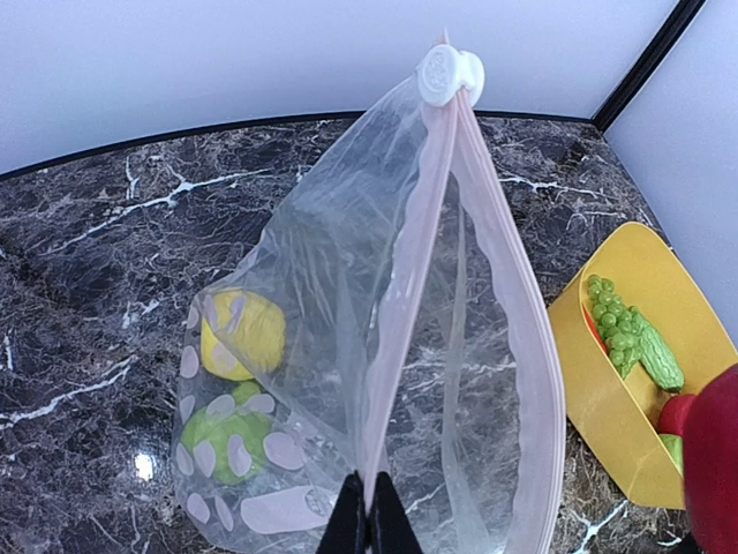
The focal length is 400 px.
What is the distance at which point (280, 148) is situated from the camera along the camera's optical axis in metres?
0.469

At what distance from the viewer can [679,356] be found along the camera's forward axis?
393mm

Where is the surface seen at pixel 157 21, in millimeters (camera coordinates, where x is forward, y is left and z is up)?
(330, 221, 281)

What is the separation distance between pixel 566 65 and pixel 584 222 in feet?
0.948

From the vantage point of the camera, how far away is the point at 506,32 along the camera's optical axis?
0.474 m

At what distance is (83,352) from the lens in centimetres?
31.5

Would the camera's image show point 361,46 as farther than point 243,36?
Yes

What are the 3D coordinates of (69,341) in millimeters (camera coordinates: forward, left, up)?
(317, 287, -62)

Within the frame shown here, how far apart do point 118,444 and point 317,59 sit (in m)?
0.485

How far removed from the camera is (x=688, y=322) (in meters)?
0.371

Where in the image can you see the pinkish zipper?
[398, 290]

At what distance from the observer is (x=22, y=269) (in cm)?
33.4

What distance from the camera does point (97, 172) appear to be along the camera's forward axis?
406 mm

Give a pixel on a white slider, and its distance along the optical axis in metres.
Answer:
(450, 72), 0.081 metres

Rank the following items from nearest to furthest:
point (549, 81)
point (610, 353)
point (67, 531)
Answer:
point (67, 531) → point (610, 353) → point (549, 81)

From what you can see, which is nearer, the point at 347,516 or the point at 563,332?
the point at 347,516

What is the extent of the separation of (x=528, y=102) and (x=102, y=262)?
27.62 inches

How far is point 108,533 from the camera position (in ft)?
0.816

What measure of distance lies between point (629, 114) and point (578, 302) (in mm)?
619
